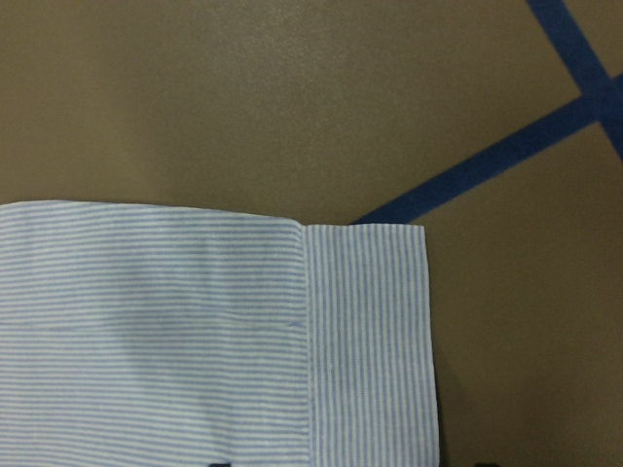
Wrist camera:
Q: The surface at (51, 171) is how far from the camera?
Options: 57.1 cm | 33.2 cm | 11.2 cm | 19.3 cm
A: 19.3 cm
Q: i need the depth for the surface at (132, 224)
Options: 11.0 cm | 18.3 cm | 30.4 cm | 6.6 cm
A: 18.3 cm
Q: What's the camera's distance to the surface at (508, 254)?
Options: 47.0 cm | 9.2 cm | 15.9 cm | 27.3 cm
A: 15.9 cm
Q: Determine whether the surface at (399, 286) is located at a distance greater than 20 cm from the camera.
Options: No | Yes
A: No
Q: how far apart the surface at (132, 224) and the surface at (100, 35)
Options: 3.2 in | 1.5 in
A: 3.2 in
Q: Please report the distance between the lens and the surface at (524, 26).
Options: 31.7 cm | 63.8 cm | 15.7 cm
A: 15.7 cm
